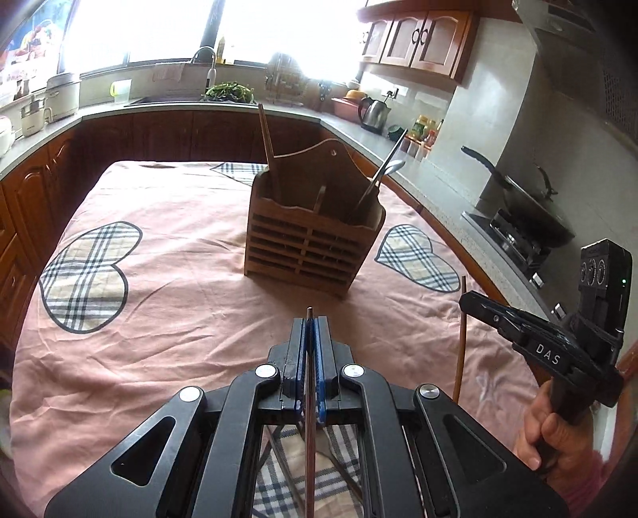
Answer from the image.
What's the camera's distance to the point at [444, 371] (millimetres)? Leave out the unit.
274
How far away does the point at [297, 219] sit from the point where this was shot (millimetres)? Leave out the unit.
265
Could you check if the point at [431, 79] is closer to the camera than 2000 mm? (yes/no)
yes
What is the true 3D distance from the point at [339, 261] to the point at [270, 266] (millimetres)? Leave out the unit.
88
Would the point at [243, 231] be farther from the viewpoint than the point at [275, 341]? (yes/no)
yes
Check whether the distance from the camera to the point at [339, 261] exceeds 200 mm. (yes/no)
yes
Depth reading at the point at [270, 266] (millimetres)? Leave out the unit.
314
